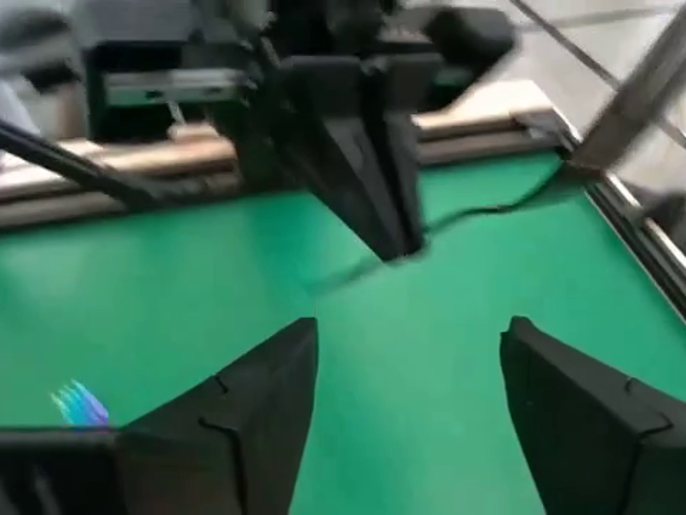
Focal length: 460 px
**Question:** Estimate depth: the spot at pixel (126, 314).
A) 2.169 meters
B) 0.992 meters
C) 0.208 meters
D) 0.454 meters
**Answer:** D)

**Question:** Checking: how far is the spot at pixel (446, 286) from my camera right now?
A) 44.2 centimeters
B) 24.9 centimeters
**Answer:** A)

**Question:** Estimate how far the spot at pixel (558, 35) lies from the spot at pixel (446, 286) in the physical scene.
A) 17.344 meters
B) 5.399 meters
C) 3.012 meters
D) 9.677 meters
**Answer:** C)

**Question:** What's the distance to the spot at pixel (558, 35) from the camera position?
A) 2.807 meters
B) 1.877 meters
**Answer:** A)

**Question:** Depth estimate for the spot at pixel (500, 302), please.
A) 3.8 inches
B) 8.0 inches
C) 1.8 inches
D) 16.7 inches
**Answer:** D)

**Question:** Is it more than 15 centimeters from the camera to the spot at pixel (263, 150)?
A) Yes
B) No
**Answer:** A)

